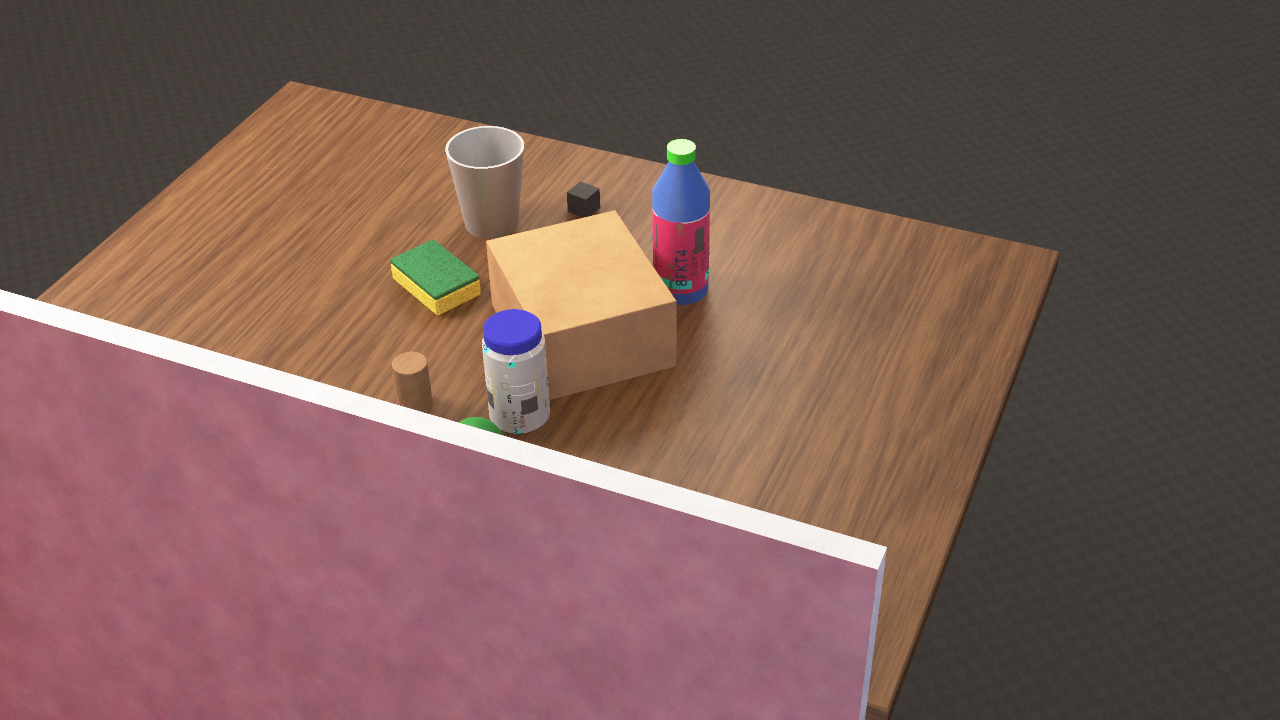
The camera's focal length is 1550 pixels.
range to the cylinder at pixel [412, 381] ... 1.55 m
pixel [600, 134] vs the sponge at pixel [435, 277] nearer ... the sponge at pixel [435, 277]
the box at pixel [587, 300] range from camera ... 1.58 m
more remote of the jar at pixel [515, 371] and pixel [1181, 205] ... pixel [1181, 205]
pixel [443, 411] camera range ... 1.59 m
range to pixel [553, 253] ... 1.65 m
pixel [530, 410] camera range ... 1.54 m
